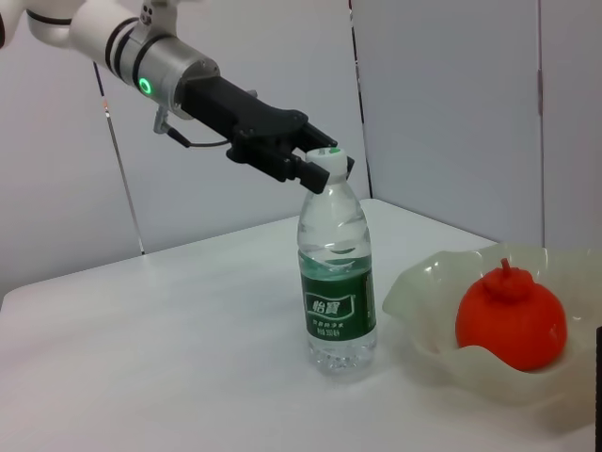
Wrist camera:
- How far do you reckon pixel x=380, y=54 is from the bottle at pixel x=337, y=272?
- 51.1 centimetres
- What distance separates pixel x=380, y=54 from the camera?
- 86.0 centimetres
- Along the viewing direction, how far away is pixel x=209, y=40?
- 83.8 centimetres
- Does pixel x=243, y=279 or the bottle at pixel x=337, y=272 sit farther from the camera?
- Pixel x=243, y=279
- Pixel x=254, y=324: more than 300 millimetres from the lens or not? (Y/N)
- Y
